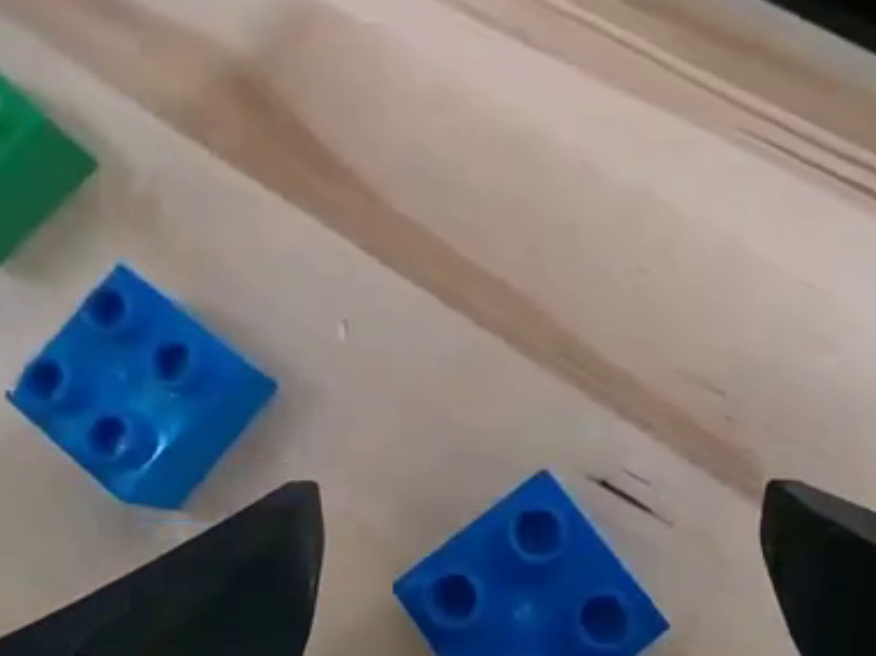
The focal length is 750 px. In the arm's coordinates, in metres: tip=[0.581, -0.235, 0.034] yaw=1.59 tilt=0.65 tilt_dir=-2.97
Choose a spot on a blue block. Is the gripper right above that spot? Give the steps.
Blue block: pixel (537, 615)
Going straight down, the gripper lands at: (555, 519)
Gap right in the picture ≈ -0.003 m
Gap up in the picture ≈ -0.014 m
Picture right, in the arm's axes = (cos(yaw), sin(yaw)) = (cos(1.59), sin(1.59)) = (-0.019, 1.000)
Picture up, in the arm's axes = (-sin(yaw), cos(yaw)) = (-1.000, -0.019)
Move = gap right × picture right + gap up × picture up = -0.003 × (-0.019, 1.000) + (-0.014) × (-1.000, -0.019) = (0.014, -0.003) m
Target = tip + move = (0.581, -0.235) + (0.014, -0.003) = (0.595, -0.238) m
Distance to move = √(0.014² + (-0.003)²) = 0.014 m
Lined up (within 0.02 m)? 0.014 < 0.02, so yes
